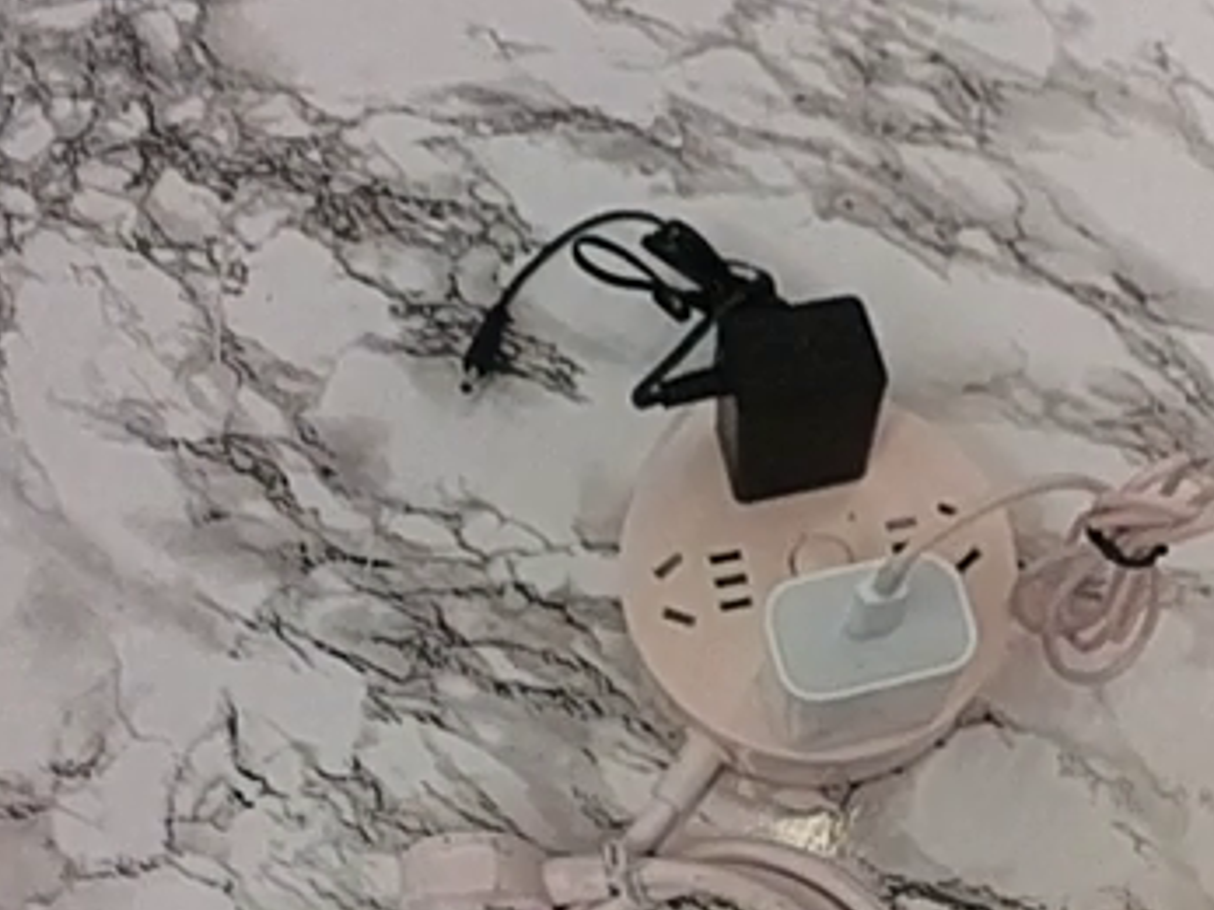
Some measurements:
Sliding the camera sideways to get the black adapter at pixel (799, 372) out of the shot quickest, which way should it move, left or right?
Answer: left
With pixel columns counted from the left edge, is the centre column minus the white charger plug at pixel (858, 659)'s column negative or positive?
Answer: negative
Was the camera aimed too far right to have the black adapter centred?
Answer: no
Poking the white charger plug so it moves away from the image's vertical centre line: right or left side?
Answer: left
